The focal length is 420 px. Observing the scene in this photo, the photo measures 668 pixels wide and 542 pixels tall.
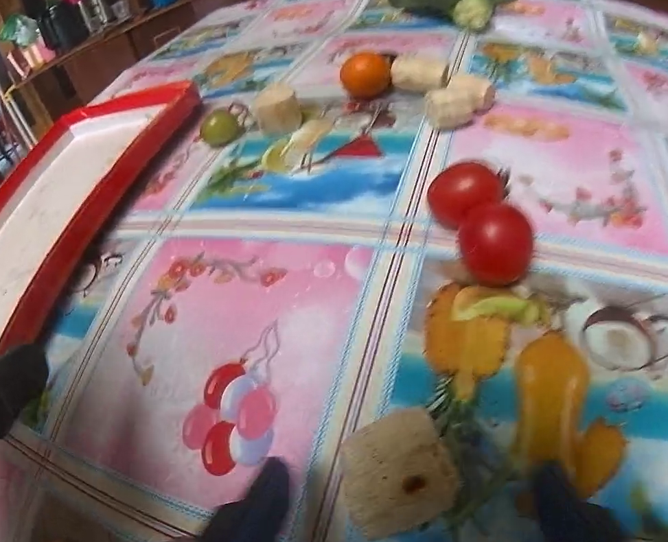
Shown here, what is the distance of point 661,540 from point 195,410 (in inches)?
6.89

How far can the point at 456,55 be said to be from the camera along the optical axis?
0.319 m

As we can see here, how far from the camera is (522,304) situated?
153 millimetres

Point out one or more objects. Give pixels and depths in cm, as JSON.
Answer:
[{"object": "beige cut chunk", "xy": [401, 478], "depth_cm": 9.1}]

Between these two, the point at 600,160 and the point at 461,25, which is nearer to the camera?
the point at 600,160

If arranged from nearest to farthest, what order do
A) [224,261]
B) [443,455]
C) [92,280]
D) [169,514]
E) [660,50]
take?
[443,455], [169,514], [224,261], [92,280], [660,50]

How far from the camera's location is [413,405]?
136 mm

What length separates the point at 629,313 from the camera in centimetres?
14.0

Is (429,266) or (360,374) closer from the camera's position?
(360,374)

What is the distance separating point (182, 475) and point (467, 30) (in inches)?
16.97

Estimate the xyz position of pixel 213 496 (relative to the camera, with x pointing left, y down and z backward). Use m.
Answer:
(0.045, 0.075, -0.128)

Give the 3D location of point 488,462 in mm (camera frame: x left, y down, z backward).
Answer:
(-48, 60, -117)

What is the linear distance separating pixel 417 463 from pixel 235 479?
0.235 ft

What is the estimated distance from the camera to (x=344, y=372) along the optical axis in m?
0.150

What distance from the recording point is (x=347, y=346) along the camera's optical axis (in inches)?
6.18

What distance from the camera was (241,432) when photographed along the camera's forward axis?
0.143 metres

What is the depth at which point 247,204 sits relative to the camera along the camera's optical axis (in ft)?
0.749

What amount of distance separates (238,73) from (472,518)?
0.409 m
